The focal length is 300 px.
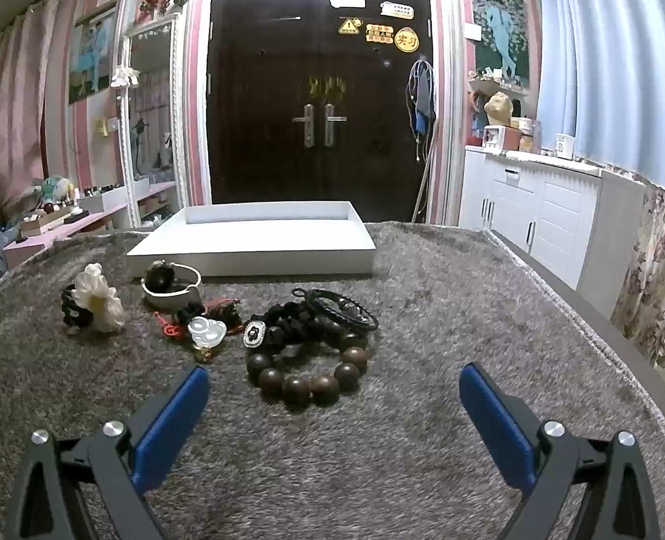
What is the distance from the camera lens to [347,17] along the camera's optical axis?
54.71 inches

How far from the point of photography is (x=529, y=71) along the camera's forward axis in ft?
4.051

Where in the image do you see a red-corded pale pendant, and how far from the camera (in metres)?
(206, 331), 0.240 metres

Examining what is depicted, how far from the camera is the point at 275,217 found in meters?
0.558

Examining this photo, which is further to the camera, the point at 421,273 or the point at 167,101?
the point at 167,101

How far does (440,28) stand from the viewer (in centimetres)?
133.6

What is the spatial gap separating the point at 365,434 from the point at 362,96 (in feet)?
6.090

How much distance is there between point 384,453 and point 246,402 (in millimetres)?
98

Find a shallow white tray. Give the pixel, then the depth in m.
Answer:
(253, 252), 0.344 m

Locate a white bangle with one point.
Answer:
[171, 287]

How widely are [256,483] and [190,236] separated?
444 mm

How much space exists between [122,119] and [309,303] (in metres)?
1.805

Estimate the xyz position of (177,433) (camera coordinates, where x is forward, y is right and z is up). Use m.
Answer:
(0.074, -0.048, -0.050)

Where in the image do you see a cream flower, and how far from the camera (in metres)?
(97, 297), 0.230 metres

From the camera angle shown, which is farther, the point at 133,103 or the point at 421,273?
the point at 133,103

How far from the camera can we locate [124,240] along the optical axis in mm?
477

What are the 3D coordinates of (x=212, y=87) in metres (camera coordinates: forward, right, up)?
(1.550, -0.753, 1.153)

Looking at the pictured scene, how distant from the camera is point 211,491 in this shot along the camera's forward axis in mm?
124

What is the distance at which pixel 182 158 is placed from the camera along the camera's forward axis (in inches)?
56.72

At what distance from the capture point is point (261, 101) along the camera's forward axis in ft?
5.299

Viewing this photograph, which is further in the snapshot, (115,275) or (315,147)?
(315,147)

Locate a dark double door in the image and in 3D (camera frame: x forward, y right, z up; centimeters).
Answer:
(316,114), at (166.4, -9.3, 93.7)
